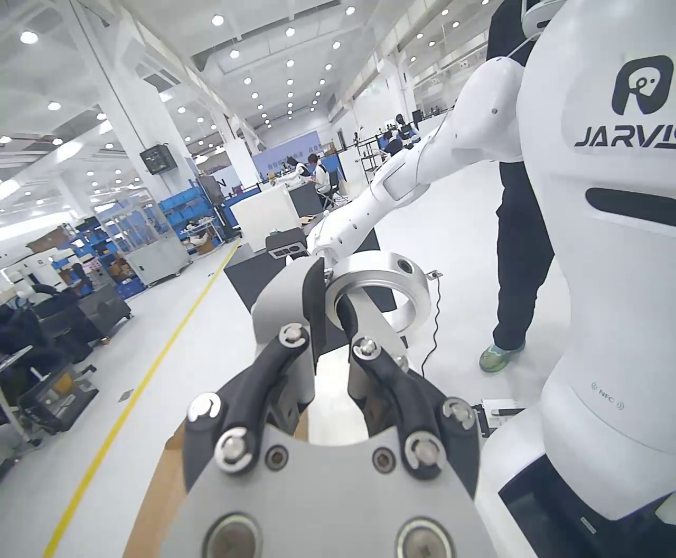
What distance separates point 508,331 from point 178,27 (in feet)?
23.143

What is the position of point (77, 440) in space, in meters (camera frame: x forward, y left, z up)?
(1.884, 2.066, -1.299)

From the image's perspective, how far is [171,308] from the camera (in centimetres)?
391.6

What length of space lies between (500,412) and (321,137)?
7.473 meters

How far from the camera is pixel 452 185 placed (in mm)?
4500

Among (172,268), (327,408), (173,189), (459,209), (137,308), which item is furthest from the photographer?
(172,268)

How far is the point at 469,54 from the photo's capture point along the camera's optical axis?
5.468 m

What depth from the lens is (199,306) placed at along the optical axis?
357.2 cm

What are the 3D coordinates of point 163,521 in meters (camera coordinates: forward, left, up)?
(0.508, 0.365, -0.527)

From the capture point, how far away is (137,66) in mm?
4445

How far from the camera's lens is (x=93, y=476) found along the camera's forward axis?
1516mm

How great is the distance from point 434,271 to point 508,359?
1.115 metres

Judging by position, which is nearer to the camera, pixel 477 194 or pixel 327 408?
pixel 327 408

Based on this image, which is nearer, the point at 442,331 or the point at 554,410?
the point at 554,410

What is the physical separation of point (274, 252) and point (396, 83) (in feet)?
27.260

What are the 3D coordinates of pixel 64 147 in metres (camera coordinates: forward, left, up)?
(5.465, 6.319, 3.212)

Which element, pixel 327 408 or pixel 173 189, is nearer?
pixel 327 408

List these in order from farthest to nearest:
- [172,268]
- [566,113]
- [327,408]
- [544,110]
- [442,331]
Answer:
[172,268] > [442,331] > [327,408] > [544,110] > [566,113]

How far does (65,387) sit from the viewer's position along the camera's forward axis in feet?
7.360

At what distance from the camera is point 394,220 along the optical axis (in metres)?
3.887

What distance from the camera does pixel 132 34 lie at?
3665 mm

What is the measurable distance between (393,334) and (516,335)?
1404 mm

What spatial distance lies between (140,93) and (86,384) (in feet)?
16.613
